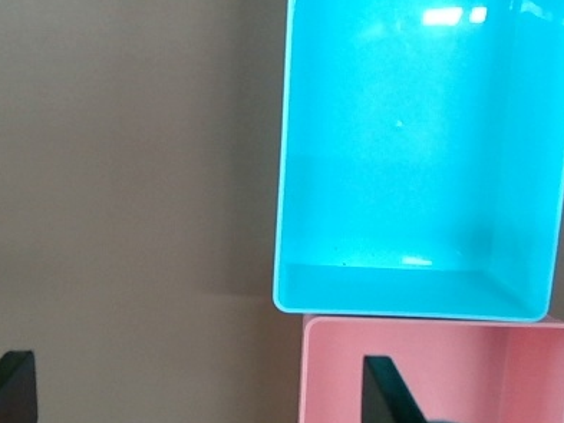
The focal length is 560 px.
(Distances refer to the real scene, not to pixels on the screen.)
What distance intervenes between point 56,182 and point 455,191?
0.41 metres

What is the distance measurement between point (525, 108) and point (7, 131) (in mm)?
512

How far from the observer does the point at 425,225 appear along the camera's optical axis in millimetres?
592

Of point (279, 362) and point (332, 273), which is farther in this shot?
point (279, 362)

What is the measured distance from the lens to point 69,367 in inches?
23.90

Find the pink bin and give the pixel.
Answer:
(495,393)

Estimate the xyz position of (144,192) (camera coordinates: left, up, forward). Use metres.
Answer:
(0.143, 0.020, 0.568)

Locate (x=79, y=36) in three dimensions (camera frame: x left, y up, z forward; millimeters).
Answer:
(202, 175, 528)

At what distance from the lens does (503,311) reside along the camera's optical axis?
52.4cm

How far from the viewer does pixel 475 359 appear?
0.63 meters

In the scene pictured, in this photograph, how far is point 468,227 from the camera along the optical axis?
1.952ft

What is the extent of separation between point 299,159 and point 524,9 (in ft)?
0.86

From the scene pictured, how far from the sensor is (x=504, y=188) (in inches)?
22.58

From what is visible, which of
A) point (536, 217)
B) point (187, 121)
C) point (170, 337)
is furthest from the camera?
point (170, 337)

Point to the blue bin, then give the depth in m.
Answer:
[429,286], 0.567 m

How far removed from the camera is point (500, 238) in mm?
583

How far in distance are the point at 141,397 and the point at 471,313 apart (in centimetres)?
35.9

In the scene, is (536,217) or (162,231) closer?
(536,217)

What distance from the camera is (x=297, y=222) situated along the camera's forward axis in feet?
1.92
